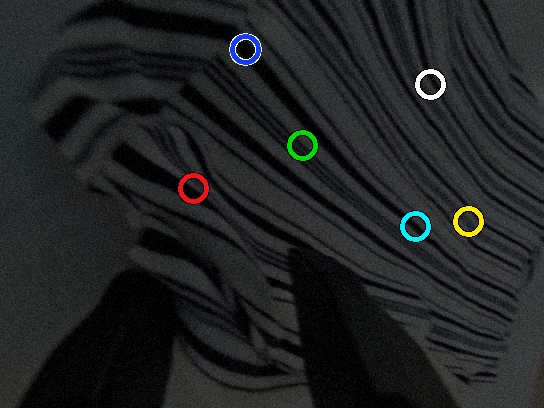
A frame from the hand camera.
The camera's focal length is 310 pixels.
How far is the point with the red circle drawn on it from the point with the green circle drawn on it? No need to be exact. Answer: approximately 0.06 m
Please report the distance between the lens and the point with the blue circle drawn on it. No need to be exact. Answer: approximately 0.09 m
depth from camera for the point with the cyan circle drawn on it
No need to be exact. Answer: approximately 0.18 m
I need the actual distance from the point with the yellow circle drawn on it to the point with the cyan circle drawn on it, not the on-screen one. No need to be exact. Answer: approximately 0.06 m
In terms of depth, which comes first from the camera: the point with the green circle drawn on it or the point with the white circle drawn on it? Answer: the point with the green circle drawn on it
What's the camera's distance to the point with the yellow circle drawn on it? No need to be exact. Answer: approximately 0.21 m
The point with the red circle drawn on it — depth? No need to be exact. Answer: approximately 0.07 m
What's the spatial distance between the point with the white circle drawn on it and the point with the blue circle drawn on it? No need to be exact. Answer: approximately 0.12 m
